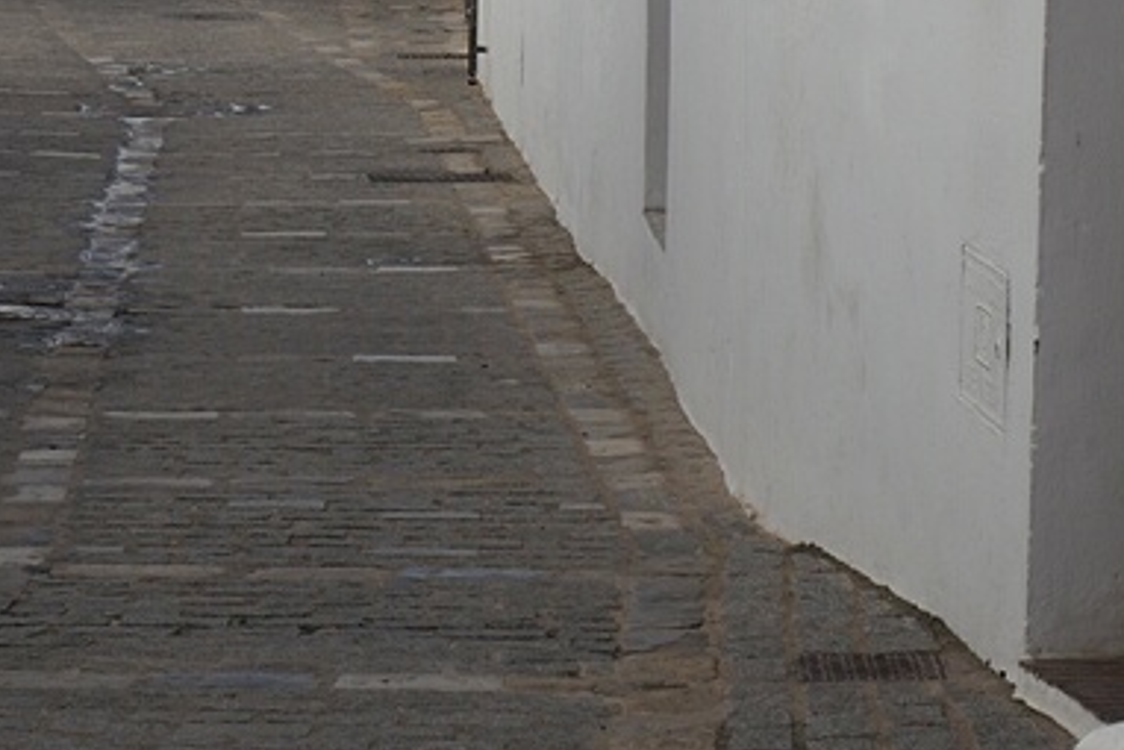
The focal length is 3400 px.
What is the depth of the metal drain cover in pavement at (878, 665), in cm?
664.1
